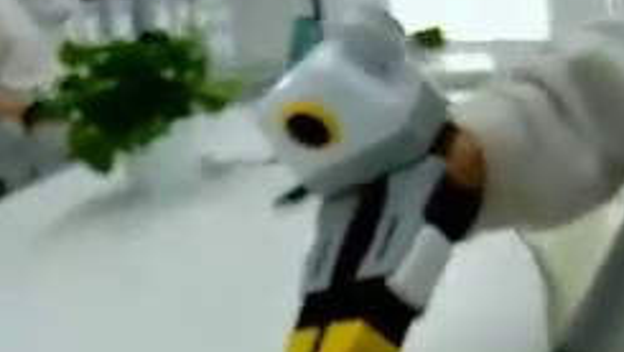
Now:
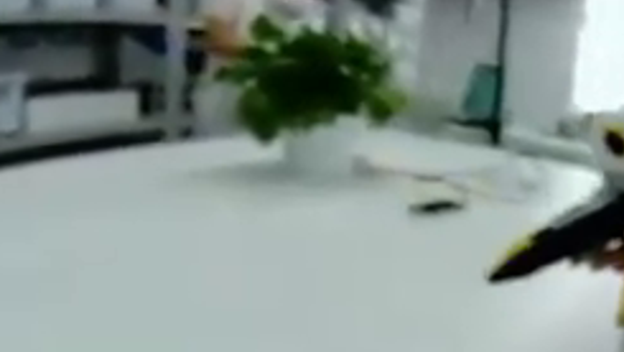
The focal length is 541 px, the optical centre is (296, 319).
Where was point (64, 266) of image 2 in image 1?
out of view
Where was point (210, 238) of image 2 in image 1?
[82, 310]
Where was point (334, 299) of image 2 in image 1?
[235, 350]
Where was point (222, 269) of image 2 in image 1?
[108, 348]
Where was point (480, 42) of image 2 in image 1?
out of view
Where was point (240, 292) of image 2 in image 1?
out of view
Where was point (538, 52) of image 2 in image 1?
out of view
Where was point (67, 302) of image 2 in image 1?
out of view
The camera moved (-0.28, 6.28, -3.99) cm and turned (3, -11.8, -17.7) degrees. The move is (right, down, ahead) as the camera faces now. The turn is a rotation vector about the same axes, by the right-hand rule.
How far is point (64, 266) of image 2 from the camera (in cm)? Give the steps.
Same point in image 1: out of view, so can't triangulate
Estimated depth ≈ 52.2 cm
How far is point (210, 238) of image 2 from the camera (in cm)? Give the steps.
Same point in image 1: (82, 310)
Lens distortion: too large to triangulate
Estimated depth ≈ 62.5 cm
